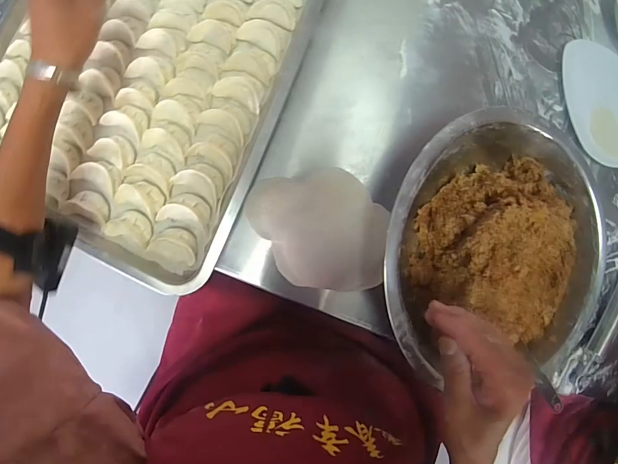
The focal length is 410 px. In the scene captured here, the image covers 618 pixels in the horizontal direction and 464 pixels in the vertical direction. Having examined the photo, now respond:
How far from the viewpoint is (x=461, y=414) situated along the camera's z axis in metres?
0.257

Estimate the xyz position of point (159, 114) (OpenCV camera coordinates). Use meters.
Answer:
(-0.159, -0.127, 0.402)

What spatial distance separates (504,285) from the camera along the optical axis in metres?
0.349

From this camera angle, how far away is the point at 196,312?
19.38 inches

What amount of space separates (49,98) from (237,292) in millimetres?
317

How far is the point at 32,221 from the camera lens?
0.258 m

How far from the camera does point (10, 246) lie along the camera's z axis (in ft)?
0.783

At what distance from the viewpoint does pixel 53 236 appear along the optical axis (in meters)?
0.295

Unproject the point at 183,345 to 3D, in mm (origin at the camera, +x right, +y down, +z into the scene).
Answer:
(-150, 145, 479)

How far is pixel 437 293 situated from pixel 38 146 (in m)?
0.401

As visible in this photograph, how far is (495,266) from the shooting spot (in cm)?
35.1

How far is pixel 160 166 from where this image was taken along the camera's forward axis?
1.287 ft

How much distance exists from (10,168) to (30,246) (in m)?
0.063

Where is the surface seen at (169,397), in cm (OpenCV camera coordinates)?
(-13.4, 17.6, 37.9)

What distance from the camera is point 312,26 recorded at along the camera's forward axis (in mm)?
395

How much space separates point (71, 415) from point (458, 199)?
38.3 cm
